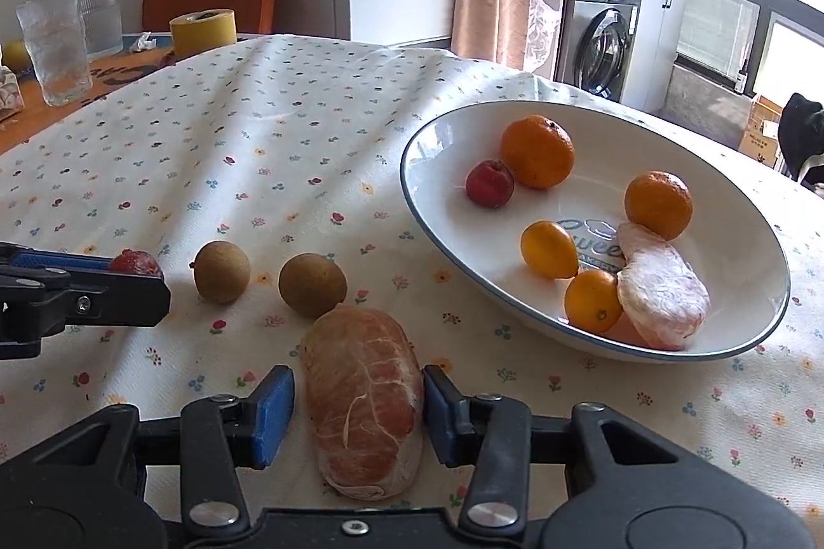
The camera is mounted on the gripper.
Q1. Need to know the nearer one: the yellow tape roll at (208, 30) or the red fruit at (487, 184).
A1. the red fruit

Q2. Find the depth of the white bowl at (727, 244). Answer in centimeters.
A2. 19.9 cm

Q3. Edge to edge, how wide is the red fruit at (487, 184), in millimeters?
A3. 25 mm

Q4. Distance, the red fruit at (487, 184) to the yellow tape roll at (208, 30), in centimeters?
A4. 41.6 cm

